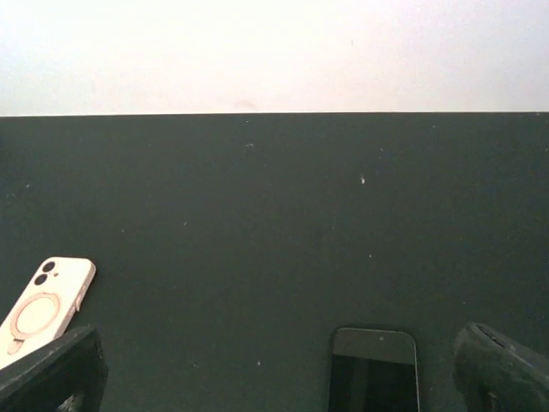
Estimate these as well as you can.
Input: Answer this for the image: the point at 19,261 closer to the camera than the phone case at 37,315? Return a boolean.
Output: False
Input: How far is the point at 159,379 from where the picture was taken? Round it.
Output: Roughly 36 cm.
Input: distance from camera to the point at 262,285? Round it.
Output: Roughly 41 cm.
Input: What's the camera's distance to the point at 118,317? Round it.
Output: Roughly 41 cm.
Input: how far away is the point at 58,308 from the camera in this shot
Round it.
Output: Roughly 42 cm.
